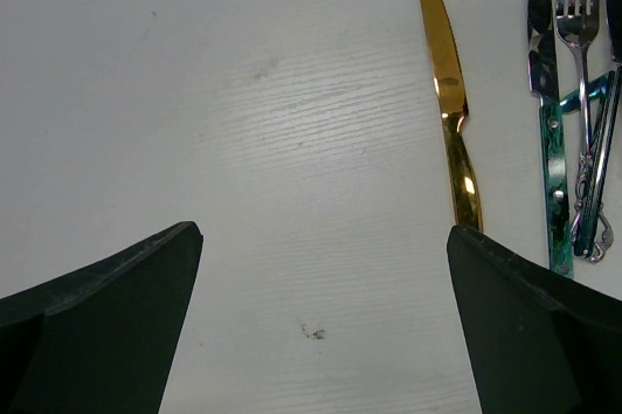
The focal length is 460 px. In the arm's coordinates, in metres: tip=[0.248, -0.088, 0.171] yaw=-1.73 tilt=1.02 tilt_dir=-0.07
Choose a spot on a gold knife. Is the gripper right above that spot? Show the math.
Gold knife: at (449, 92)
Where the gripper would land: (366, 238)
Error right in the picture ≈ 0.055 m
Error up in the picture ≈ 0.096 m
Picture right, in the arm's axes = (cos(yaw), sin(yaw)) = (cos(-1.73), sin(-1.73)) = (-0.159, -0.987)
Picture up, in the arm's axes = (-sin(yaw), cos(yaw)) = (0.987, -0.159)
Move = error right · picture right + error up · picture up = 0.055 · (-0.159, -0.987) + 0.096 · (0.987, -0.159) = (0.086, -0.070) m
Goal = tip + move = (0.248, -0.088) + (0.086, -0.070) = (0.334, -0.158) m
Distance to move = √(0.086² + (-0.070)²) = 0.111 m
Lined up (within 0.02 m)? 0.111 ≥ 0.02, so no
